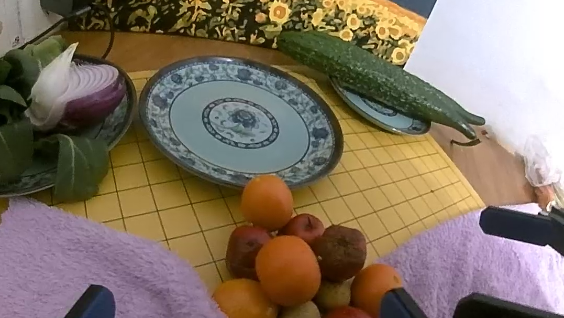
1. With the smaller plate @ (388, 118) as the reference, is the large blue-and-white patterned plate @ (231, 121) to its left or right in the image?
left
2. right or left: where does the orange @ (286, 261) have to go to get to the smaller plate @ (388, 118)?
right
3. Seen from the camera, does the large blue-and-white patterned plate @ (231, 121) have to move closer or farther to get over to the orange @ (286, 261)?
closer
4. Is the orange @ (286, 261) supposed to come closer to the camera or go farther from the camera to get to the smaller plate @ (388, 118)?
farther
